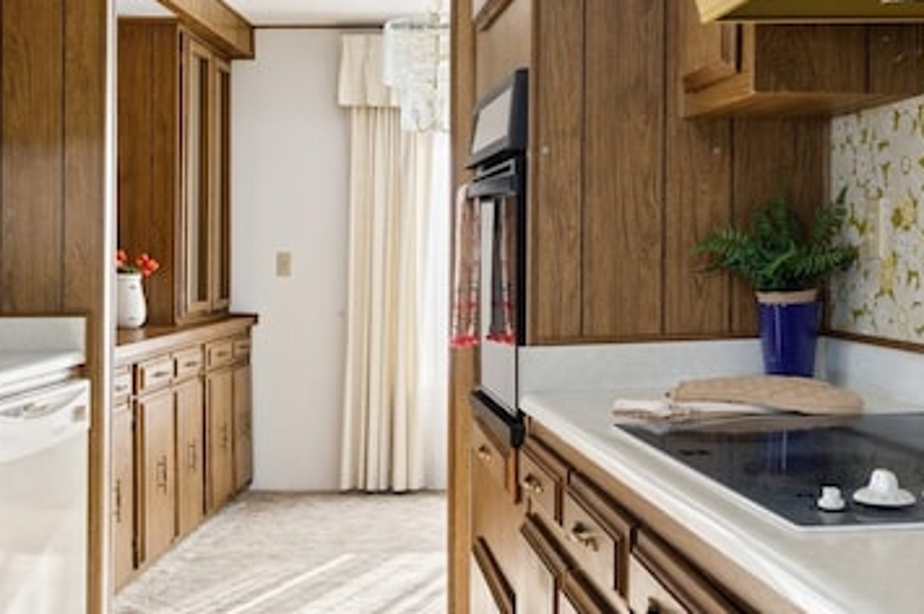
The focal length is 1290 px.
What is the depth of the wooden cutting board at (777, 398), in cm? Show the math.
Edges: (673, 385), (862, 401)
Physical size: about 31.3 cm
Apparent size = sqrt((862 - 673)^2 + (401 - 385)^2) = 190 px
Distance = focal length * physical size / apparent size = 1290 * 31.3 / 190 = 212.5 cm
